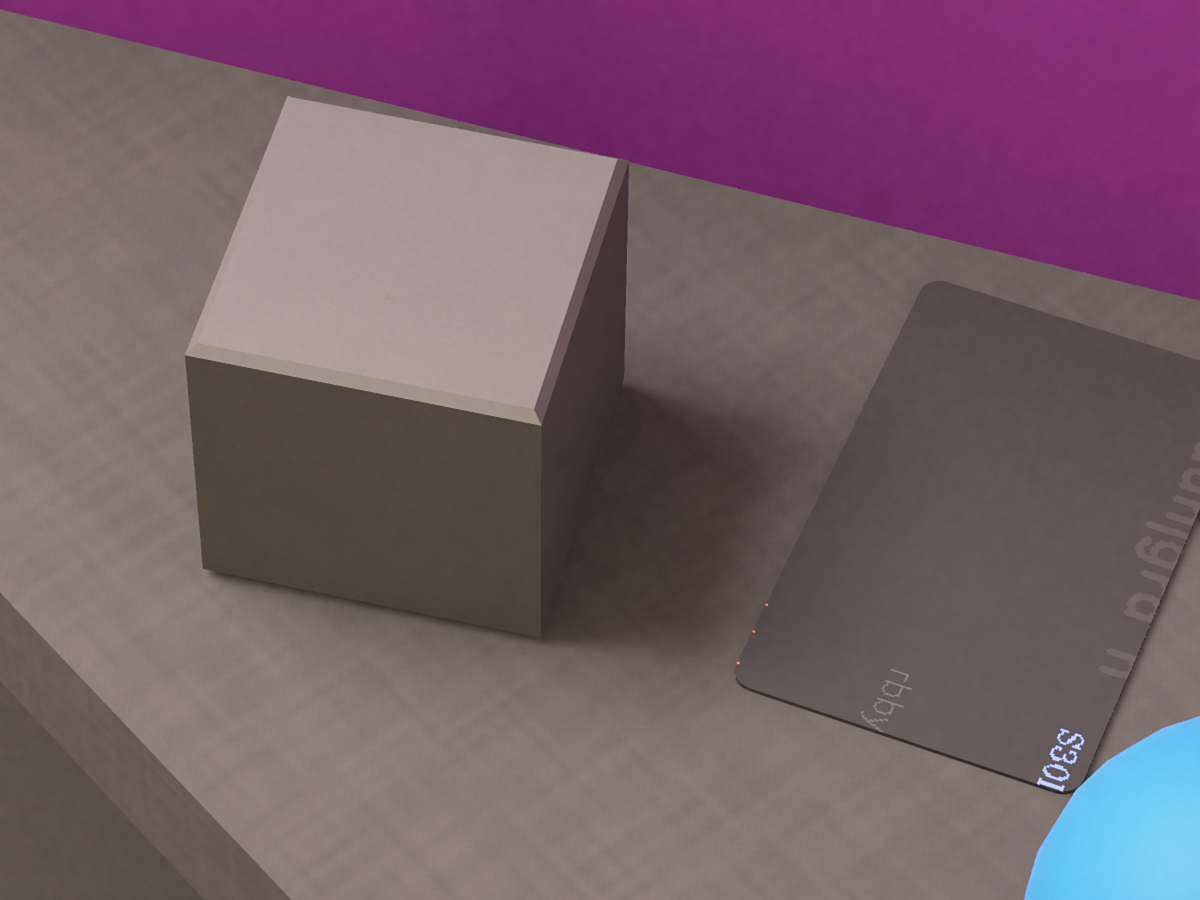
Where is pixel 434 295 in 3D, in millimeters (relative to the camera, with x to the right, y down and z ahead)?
(-24, -22, 702)

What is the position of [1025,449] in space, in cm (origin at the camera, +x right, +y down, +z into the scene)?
(6.5, 0.0, 75.2)

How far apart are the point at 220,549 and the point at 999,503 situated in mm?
118

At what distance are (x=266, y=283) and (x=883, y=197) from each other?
119mm

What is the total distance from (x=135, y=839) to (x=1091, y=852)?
3.811 ft

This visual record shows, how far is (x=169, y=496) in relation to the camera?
74.5 cm

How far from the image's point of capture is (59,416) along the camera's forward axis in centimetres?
75.5

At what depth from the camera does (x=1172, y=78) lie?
738mm

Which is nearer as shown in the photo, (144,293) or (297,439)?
(297,439)

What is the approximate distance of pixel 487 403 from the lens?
69.0cm

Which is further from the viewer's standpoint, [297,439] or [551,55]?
[551,55]

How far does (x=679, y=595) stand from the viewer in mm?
734

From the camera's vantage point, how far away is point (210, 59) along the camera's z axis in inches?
31.62

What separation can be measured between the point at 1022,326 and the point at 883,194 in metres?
0.031

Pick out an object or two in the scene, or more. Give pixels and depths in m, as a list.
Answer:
- card (990, 540): 0.741 m

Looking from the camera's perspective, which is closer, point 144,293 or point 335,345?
point 335,345

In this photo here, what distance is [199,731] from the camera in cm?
71.8

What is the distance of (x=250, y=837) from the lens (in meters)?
0.707
